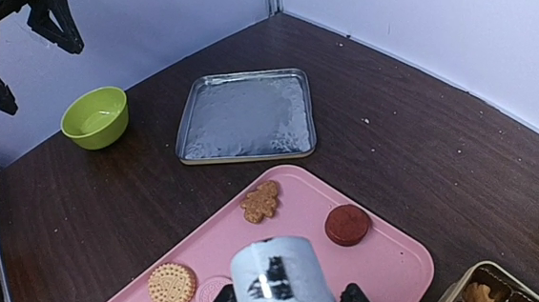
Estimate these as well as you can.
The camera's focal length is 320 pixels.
From the middle of the image, which direction, right or left, should a sideways sweep go so that it reaches the border having never met the pink tray located at [390, 265]?
left
To drag the pink tray located at [390, 265] toward the centre of the photo, which way should it be pulled, right or left?
left
